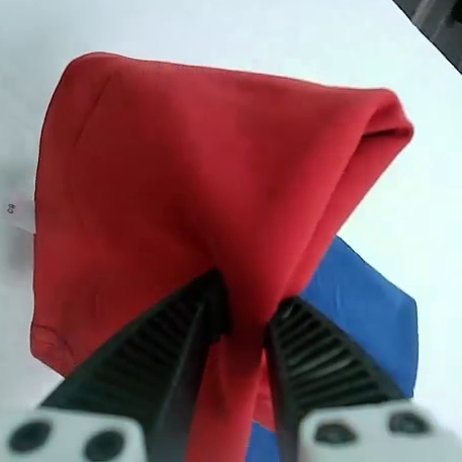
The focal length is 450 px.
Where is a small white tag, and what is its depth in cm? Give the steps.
Location: (19, 214)
Opposite edges: (16, 227), (28, 198)
Apparent size = √((28 − 16)² + (227 − 198)²) = 31 px
True size ≈ 1.9 cm
Distance from the camera = focal length × true size / apparent size = 450 × 1.9 / 31 = 27.6 cm
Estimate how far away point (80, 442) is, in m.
0.07
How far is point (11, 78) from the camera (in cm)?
29.0
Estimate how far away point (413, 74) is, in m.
0.44
